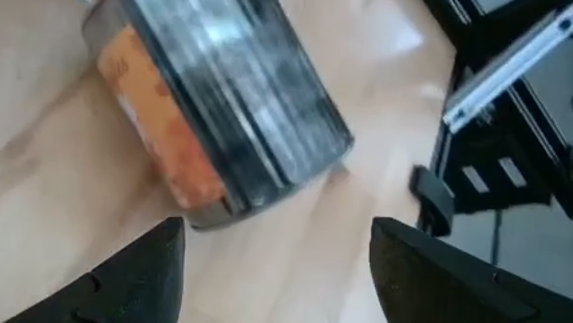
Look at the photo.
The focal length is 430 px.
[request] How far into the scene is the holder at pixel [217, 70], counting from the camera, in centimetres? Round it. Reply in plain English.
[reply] Roughly 14 cm from the viewpoint.
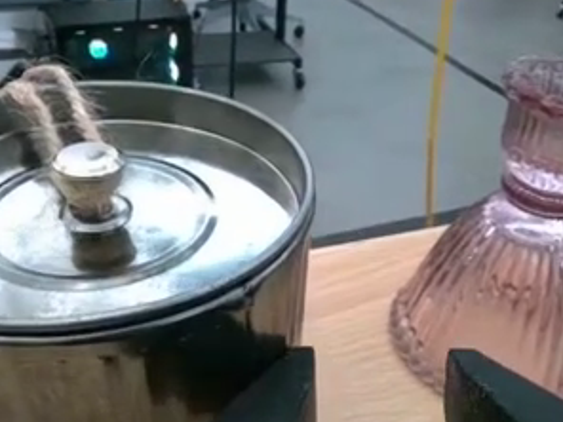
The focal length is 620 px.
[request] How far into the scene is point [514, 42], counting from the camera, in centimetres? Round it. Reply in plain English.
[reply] Roughly 364 cm from the viewpoint.
